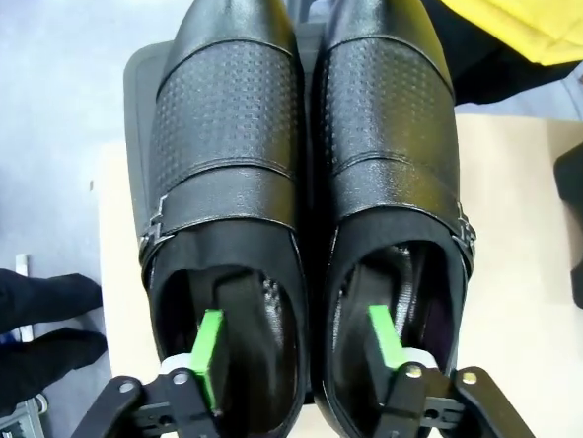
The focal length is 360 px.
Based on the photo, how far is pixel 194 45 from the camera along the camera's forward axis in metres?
0.162

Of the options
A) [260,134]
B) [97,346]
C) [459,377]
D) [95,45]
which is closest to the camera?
[459,377]

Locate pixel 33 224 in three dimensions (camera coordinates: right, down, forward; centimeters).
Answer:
(-107.0, 1.6, 121.1)

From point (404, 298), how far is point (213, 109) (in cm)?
11.5

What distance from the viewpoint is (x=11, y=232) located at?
3.947ft

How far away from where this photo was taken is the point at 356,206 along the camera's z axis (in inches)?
5.18

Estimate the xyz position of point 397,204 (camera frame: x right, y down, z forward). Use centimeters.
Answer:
(3.7, -0.5, 12.3)

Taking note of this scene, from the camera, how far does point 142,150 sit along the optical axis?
0.207 metres

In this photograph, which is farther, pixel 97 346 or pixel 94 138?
pixel 94 138

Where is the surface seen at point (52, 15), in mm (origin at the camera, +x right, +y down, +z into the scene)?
(-1271, -1087, 1372)

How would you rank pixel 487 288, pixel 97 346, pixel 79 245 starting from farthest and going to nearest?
pixel 79 245
pixel 97 346
pixel 487 288

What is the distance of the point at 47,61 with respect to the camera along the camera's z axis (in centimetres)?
132.4

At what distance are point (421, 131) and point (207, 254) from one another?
10.5 centimetres

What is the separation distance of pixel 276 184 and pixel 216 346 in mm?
66

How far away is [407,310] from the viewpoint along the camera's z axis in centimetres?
14.1

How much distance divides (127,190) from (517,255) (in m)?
0.387

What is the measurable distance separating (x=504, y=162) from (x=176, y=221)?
0.332m

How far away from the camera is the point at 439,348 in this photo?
0.453 feet

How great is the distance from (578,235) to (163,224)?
41.2 centimetres

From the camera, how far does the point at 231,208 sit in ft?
0.425

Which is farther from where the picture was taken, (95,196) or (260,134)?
(95,196)

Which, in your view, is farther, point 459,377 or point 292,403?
point 292,403

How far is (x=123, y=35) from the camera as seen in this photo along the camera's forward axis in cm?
132.7
